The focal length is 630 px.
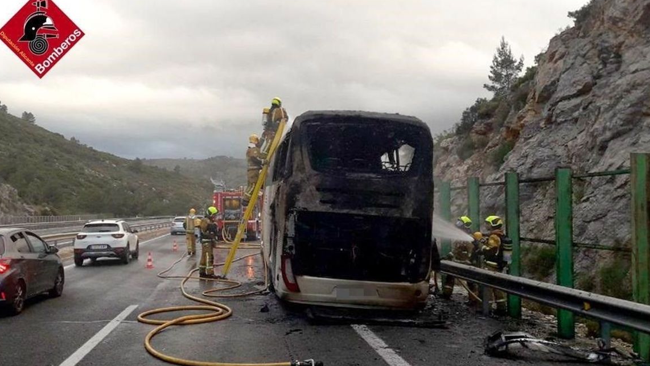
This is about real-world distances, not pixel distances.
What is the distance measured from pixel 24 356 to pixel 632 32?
78.9 ft

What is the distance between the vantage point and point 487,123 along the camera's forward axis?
36361mm

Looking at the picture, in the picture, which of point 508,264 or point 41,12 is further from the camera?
point 41,12

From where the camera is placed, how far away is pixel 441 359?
701cm

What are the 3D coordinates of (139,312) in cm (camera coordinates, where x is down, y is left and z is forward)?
(210, 300, 1027)

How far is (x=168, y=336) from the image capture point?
8.32 m

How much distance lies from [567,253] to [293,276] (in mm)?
3804

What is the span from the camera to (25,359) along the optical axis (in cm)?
693

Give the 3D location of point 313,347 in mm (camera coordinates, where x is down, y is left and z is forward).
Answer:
(1988, 141, 7651)

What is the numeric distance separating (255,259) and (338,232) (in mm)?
13368

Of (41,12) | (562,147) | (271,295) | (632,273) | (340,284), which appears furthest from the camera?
(562,147)

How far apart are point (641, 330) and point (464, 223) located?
6428 mm

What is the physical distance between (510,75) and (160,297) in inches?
1551

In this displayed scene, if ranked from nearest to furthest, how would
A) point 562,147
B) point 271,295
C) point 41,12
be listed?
point 271,295, point 41,12, point 562,147

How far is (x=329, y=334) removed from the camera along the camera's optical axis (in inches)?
335

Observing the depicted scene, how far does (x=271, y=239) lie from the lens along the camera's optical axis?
11.5 meters

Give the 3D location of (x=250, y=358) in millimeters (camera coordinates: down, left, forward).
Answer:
(1937, 827, 6996)

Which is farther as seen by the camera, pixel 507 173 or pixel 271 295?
pixel 271 295

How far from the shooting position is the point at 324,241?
9.18 m

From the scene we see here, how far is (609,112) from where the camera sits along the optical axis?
2164cm

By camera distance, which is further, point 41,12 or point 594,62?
point 594,62

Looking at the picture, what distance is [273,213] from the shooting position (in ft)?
37.1

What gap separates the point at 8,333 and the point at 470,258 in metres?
7.55
